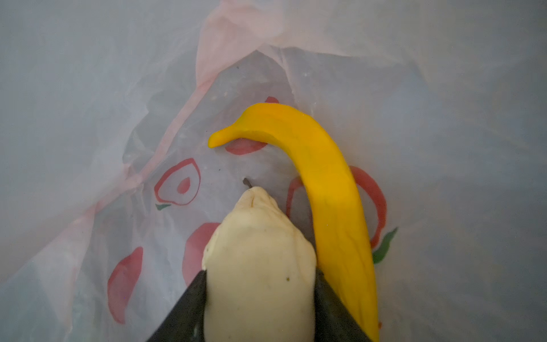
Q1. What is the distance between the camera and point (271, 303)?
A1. 7.4 centimeters

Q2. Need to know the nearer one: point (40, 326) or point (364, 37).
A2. point (364, 37)

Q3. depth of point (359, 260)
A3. 9.1 centimeters

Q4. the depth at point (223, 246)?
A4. 8.4 centimeters

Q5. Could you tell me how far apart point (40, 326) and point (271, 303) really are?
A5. 31.3 centimeters

